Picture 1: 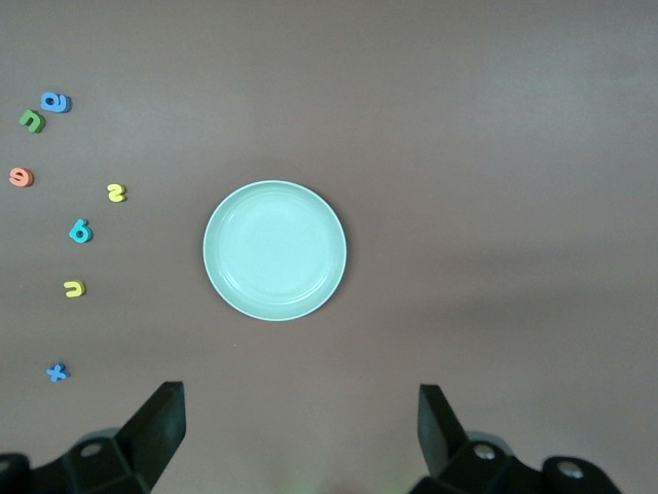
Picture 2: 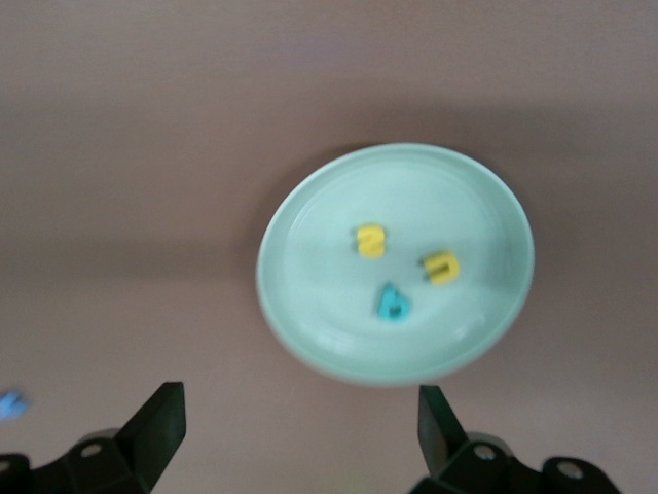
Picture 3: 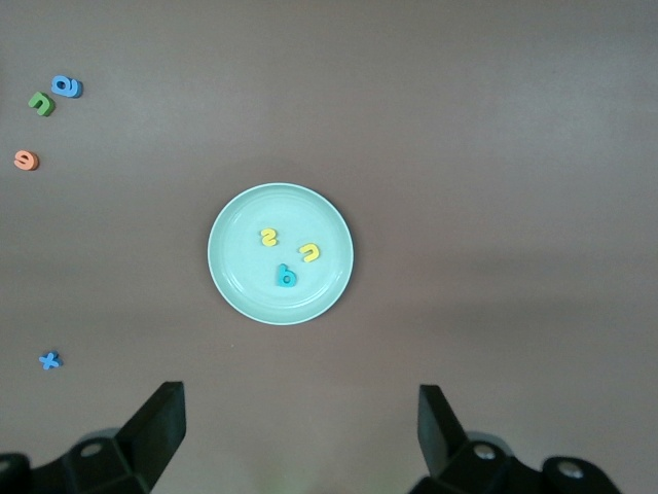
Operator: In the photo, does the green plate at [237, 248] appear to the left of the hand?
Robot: Yes.
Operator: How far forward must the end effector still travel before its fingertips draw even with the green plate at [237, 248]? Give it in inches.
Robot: The green plate at [237, 248]: 15.7 inches.
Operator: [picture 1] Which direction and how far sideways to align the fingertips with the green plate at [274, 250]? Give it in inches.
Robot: I'd say 2.6 inches left.
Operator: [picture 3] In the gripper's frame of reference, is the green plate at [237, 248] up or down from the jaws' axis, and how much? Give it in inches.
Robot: About 0.6 inches up.
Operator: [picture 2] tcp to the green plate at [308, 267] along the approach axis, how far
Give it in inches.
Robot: Estimated 5.7 inches.
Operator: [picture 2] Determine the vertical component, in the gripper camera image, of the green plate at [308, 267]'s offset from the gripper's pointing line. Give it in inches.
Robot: Looks like 1.1 inches up.
